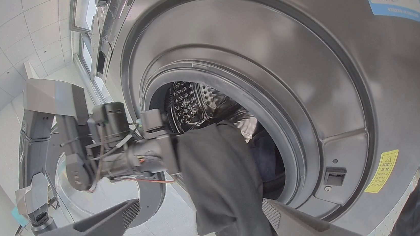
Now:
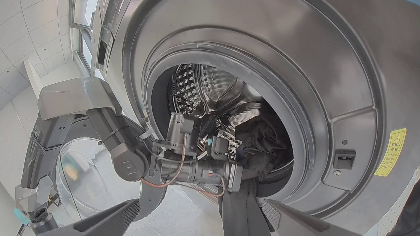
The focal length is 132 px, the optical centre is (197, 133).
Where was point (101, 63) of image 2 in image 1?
[100, 72]
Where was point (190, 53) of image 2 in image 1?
[185, 71]
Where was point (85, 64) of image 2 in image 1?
[85, 67]
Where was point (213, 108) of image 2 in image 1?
[211, 115]
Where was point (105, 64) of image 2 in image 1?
[104, 73]
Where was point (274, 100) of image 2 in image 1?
[265, 120]
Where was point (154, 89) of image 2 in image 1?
[152, 101]
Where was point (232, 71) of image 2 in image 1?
[226, 92]
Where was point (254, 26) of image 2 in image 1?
[248, 48]
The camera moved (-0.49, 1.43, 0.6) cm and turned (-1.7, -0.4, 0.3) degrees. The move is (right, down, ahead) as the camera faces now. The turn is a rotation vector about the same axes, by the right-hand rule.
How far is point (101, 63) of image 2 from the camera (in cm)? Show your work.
In image 1: (100, 72)
Lens distortion: too large to triangulate
Estimated depth ≈ 29.0 cm
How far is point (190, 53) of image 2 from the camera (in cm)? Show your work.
In image 1: (185, 71)
Lens distortion: too large to triangulate
Estimated depth ≈ 12.8 cm
